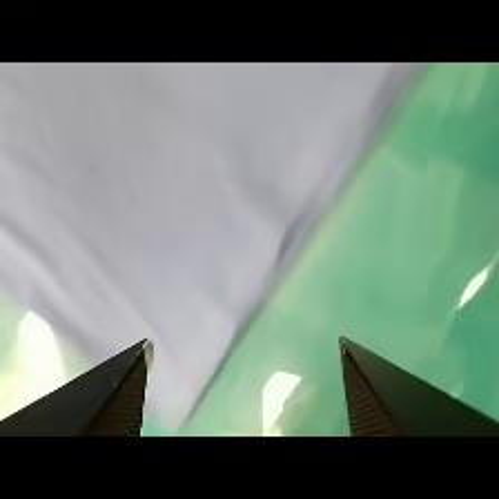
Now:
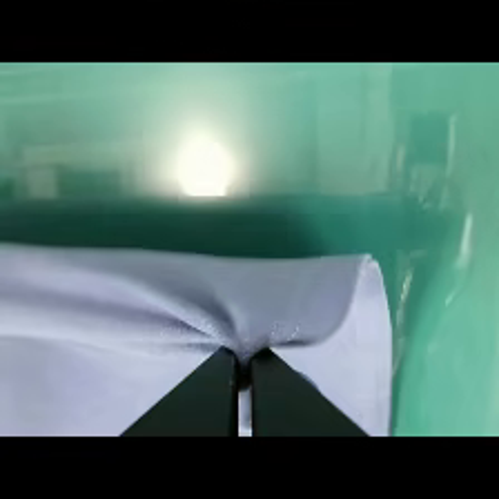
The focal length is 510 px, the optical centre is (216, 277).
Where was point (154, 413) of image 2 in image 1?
on the gripper
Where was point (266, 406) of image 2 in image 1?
on the gripper
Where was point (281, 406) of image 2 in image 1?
on the gripper
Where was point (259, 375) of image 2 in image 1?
on the gripper
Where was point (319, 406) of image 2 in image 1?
on the gripper
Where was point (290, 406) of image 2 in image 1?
on the gripper
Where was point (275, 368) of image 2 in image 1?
on the gripper
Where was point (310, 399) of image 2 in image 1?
on the gripper
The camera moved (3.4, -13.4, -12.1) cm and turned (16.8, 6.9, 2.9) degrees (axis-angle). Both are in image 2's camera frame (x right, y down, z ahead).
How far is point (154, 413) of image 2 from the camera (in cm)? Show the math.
Match in image 1: it moves with the camera, so can't triangulate
Depth by eye ≈ 11.3 cm
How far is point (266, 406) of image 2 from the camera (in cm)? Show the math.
Match in image 1: it moves with the camera, so can't triangulate
Depth by eye ≈ 12.3 cm
